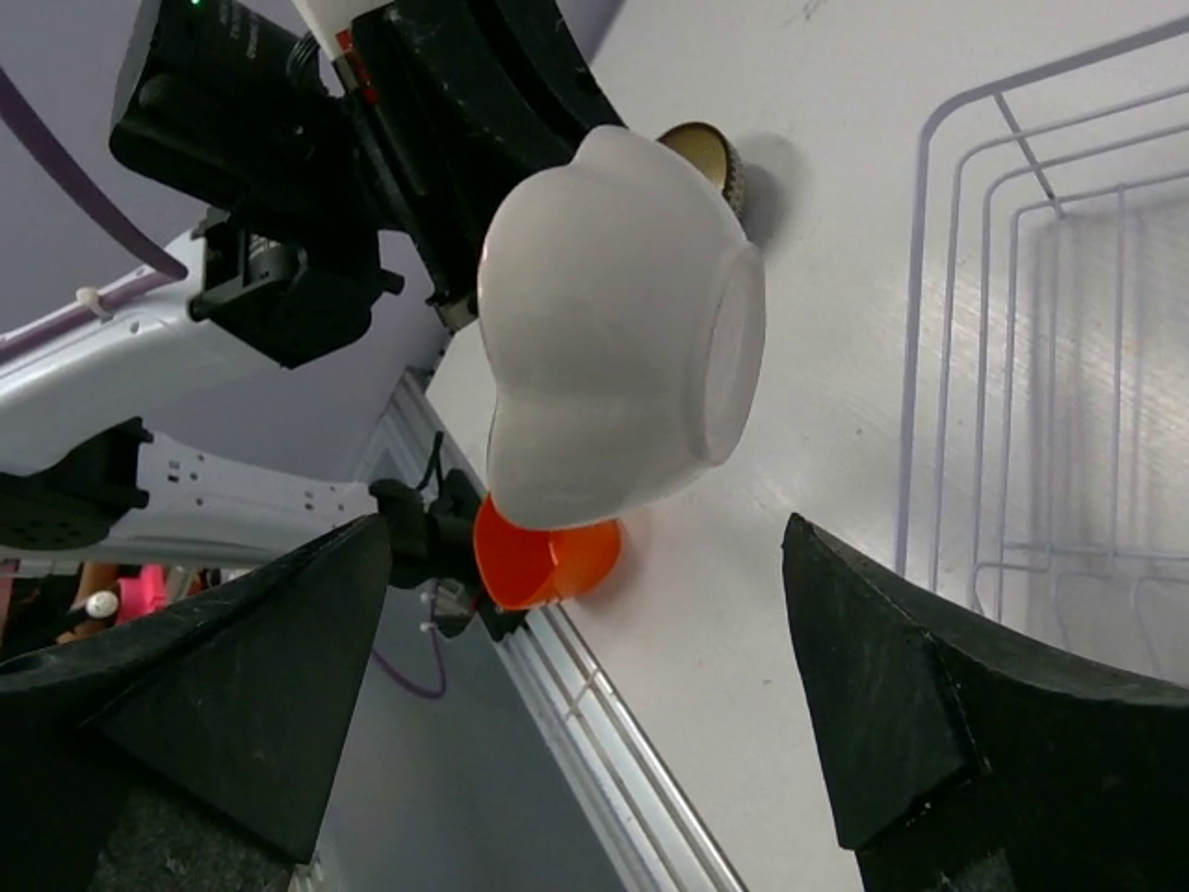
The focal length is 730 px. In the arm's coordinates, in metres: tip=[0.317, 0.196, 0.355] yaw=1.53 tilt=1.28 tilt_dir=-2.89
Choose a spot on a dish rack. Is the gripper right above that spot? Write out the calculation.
Dish rack: at (1043, 519)
Where the gripper would land: (1064, 607)
Offset right in the image ≈ -0.003 m
Offset up in the image ≈ 0.047 m
Image right, in the arm's axes = (cos(yaw), sin(yaw)) = (cos(1.53), sin(1.53)) = (0.041, 0.999)
Image up, in the arm's axes = (-sin(yaw), cos(yaw)) = (-0.999, 0.041)
Move = offset right × image right + offset up × image up = -0.003 × (0.041, 0.999) + 0.047 × (-0.999, 0.041) = (-0.047, -0.001) m
Target = tip + move = (0.317, 0.196) + (-0.047, -0.001) = (0.270, 0.195) m
Length of the move = √((-0.047)² + (-0.001)²) = 0.047 m
Lined up (within 0.02 m)? 0.047 ≥ 0.02, so no
